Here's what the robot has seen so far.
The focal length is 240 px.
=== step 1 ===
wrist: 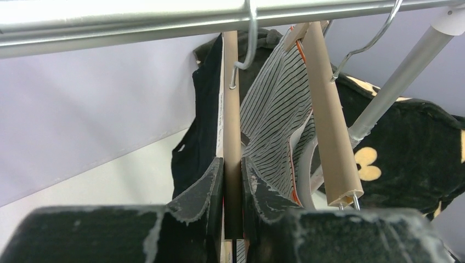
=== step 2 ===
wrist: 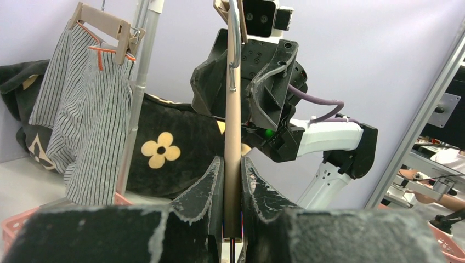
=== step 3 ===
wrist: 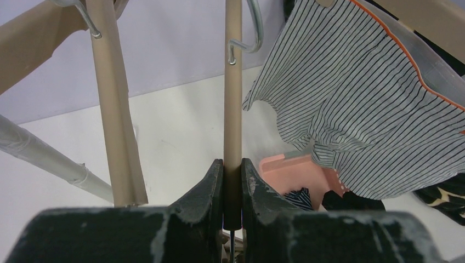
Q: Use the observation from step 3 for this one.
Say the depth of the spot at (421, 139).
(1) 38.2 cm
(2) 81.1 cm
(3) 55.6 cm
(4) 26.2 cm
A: 4
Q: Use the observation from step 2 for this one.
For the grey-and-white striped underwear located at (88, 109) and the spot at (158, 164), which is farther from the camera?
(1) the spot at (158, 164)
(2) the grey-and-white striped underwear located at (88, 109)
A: 1
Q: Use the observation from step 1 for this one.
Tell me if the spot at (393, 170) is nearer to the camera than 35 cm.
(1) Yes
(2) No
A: 2
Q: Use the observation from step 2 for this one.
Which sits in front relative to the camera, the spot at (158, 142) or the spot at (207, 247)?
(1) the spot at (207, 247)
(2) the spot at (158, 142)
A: 1
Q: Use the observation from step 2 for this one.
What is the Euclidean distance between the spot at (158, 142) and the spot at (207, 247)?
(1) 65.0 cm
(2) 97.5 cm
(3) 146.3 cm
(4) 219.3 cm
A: 1
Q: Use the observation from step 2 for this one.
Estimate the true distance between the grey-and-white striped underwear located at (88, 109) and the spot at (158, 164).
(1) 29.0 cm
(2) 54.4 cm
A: 1
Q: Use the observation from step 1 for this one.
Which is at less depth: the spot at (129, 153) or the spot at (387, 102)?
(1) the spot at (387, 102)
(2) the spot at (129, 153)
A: 1
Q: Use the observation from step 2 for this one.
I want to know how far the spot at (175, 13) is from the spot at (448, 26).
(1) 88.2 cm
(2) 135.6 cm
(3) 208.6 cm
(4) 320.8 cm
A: 1
